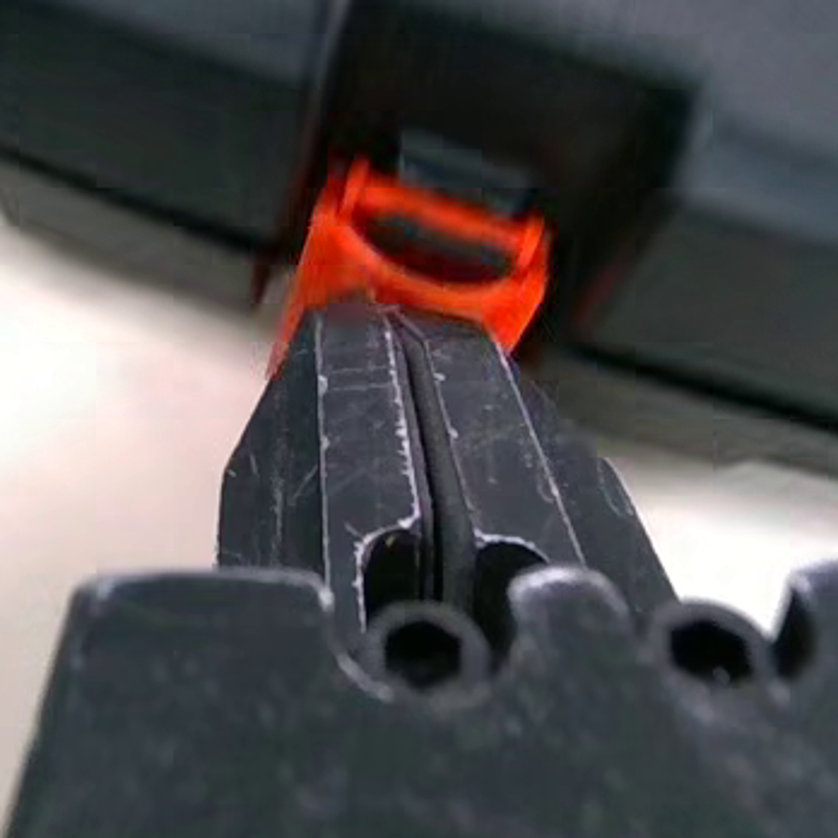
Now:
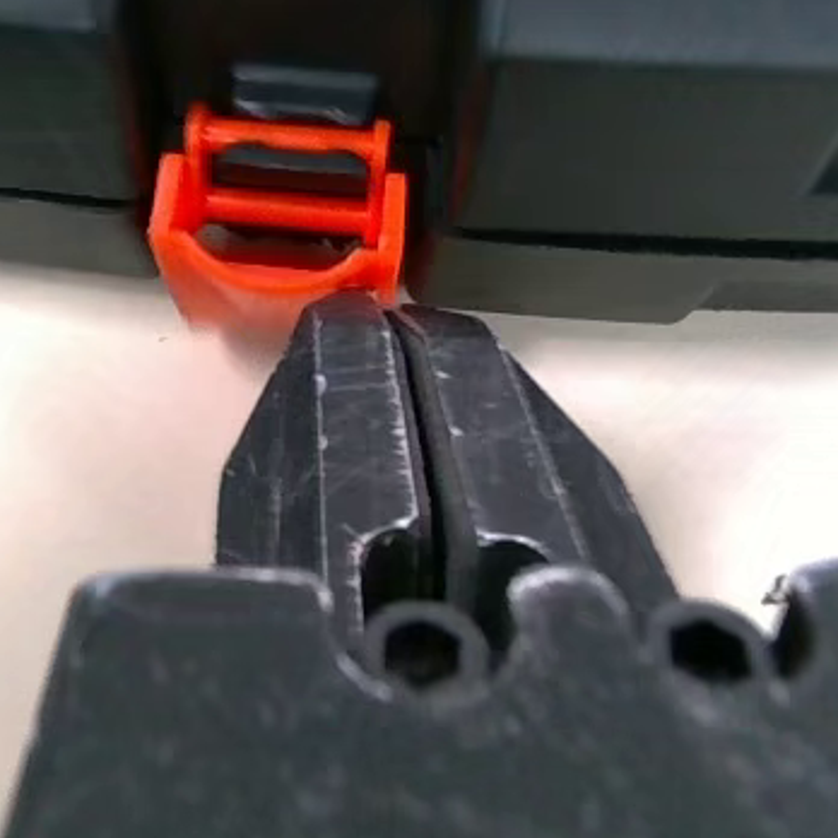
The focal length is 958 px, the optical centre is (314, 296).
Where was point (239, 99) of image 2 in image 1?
[401, 166]
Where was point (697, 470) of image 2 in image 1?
hidden
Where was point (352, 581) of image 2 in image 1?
on the gripper
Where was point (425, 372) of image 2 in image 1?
on the gripper
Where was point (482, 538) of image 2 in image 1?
on the gripper
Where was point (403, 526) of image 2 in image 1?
on the gripper
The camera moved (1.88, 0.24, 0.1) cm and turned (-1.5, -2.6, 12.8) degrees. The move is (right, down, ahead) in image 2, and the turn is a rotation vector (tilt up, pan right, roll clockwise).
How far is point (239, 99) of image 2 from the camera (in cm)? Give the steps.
In image 1: (401, 166)
Lens distortion: small
Corrected for the turn = (401, 166) rotated by (1.5, 2.6, -12.8) degrees = (411, 119)
Parallax in x = 411 - 239 = 172 px
Pixels from centre = 411 - 314 = 97 px
Depth = (focal length * move right - pixels from centre * move ahead) / parallax = (958 * 1.88 - 97 * 0.1) / 172 = (1801.04 - 9.7) / 172 = 1791.34 / 172 = 10.4 cm
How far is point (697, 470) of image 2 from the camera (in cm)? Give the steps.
In image 1: hidden, so can't triangulate
Depth by eye: about 11.7 cm
